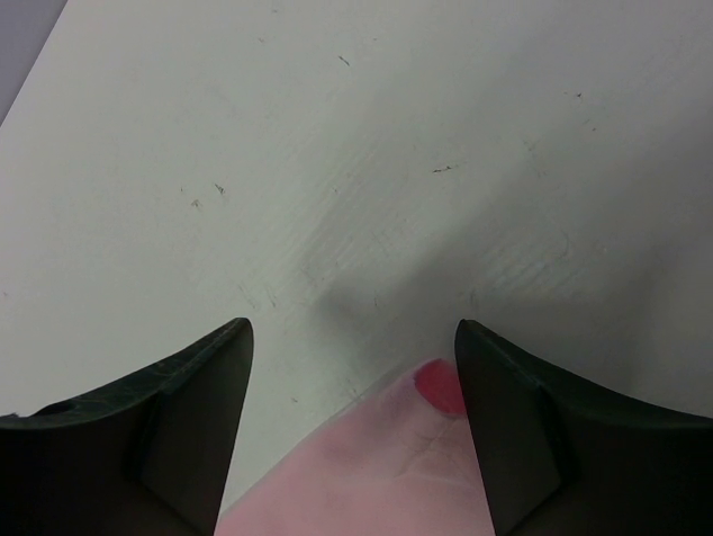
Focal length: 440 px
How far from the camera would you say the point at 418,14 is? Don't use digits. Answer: sixteen centimetres
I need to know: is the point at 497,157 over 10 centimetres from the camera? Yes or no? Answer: yes
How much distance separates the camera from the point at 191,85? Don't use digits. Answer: twenty-one centimetres
